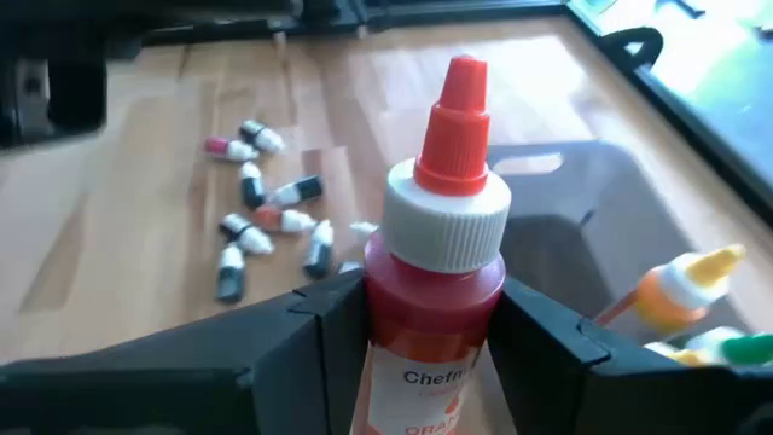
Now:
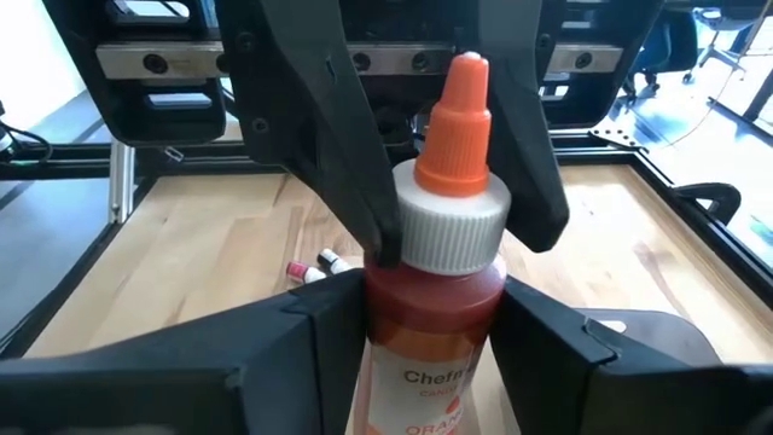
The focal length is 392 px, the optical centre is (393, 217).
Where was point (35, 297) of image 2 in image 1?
out of view
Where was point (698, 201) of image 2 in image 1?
[626, 48]
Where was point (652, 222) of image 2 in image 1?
[583, 72]
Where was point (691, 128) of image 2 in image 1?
out of view
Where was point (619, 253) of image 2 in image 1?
[552, 102]
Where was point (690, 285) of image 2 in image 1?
[616, 127]
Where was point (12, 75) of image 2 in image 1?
out of view
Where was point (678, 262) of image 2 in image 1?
[606, 107]
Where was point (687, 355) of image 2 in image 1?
[617, 178]
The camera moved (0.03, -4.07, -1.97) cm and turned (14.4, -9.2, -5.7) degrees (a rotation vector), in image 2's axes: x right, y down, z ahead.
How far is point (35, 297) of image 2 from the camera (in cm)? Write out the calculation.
Same point in image 1: out of view, so can't triangulate
Estimated depth ≈ 40.1 cm
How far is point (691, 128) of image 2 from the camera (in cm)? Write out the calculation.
Same point in image 1: out of view, so can't triangulate
Estimated depth ≈ 250.1 cm
